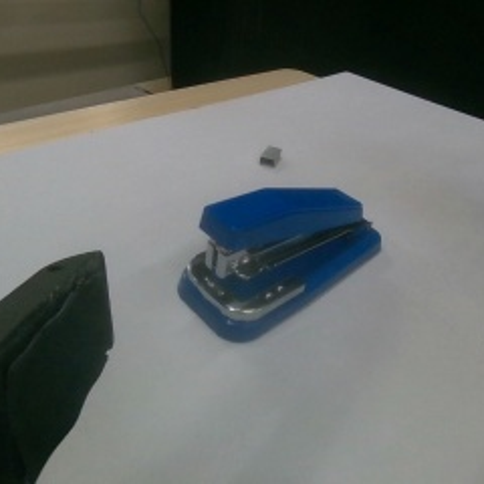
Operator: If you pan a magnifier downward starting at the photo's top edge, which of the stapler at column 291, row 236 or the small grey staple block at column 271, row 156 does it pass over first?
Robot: the small grey staple block
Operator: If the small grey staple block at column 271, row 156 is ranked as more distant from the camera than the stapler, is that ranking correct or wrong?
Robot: correct
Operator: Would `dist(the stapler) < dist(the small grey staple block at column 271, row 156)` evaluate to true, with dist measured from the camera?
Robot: yes
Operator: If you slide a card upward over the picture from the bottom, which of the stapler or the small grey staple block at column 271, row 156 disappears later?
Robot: the small grey staple block
